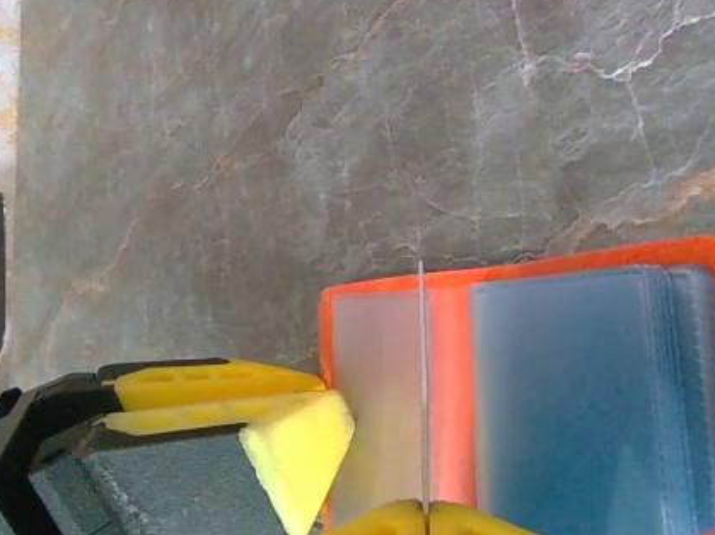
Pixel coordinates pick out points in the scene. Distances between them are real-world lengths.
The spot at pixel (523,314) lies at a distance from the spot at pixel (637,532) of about 5.2 cm.
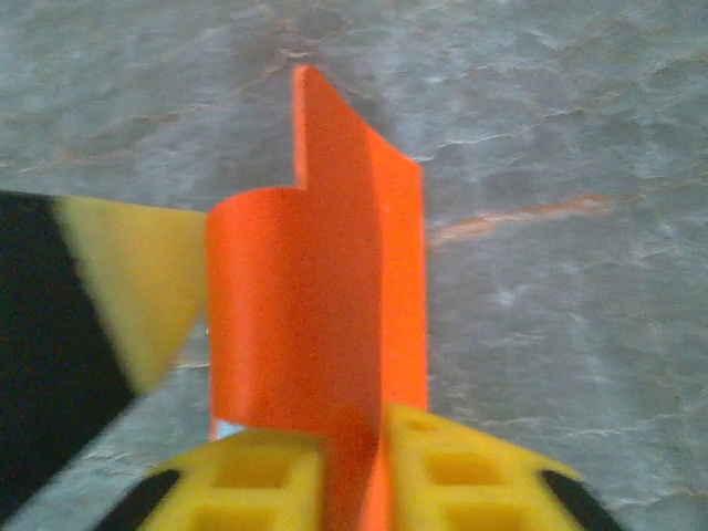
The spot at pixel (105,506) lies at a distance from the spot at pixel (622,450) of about 18.2 cm.
